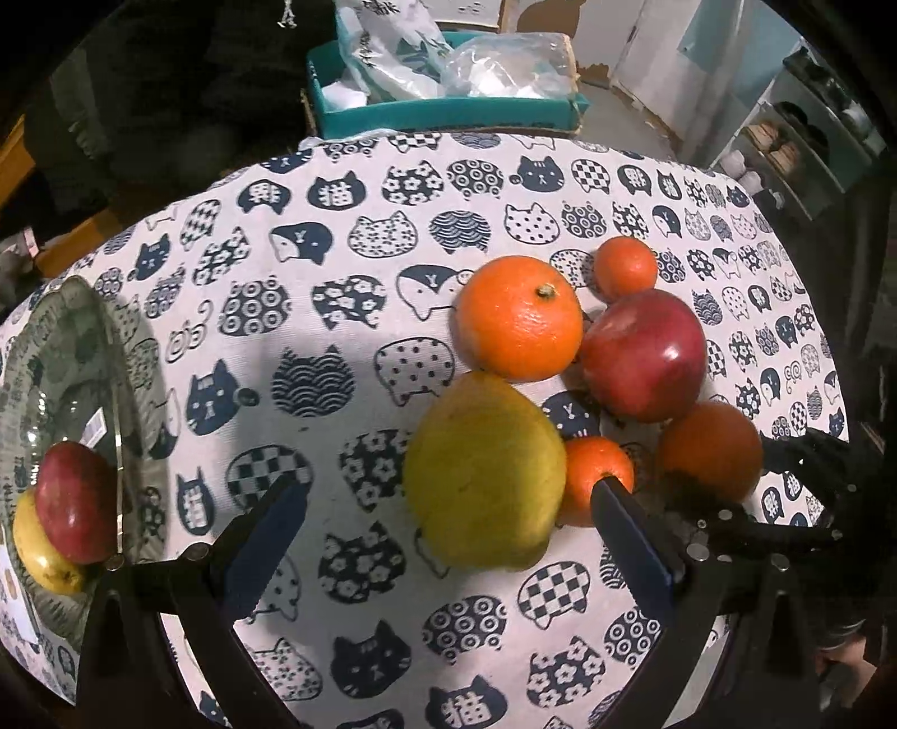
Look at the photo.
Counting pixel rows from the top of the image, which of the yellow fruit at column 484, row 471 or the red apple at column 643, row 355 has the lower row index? the red apple
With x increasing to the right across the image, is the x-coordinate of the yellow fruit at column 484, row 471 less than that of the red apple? yes
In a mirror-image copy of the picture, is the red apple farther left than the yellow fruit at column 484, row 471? yes
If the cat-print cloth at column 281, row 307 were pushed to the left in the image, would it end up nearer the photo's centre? no
